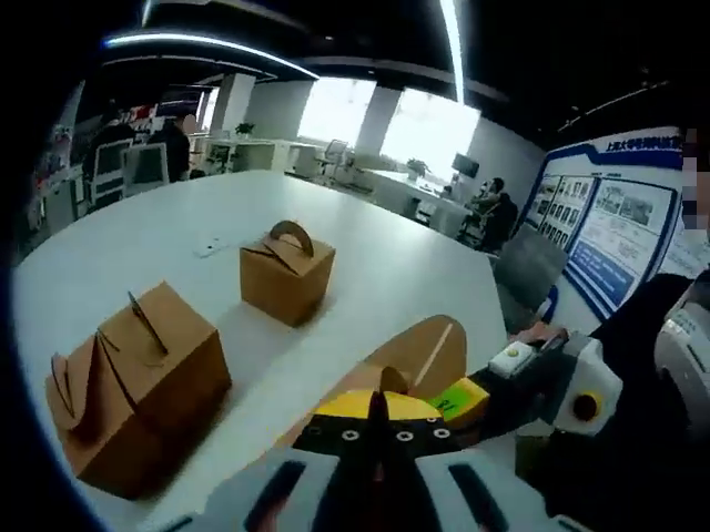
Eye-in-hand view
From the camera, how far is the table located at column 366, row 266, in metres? 0.487
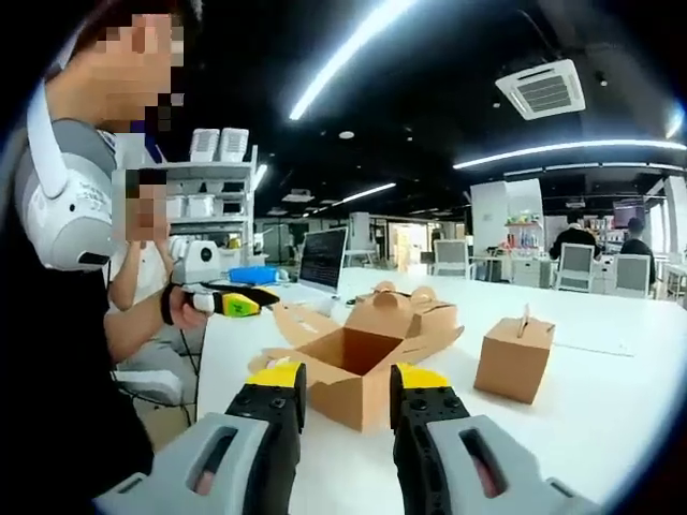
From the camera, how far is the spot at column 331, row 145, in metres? 3.460
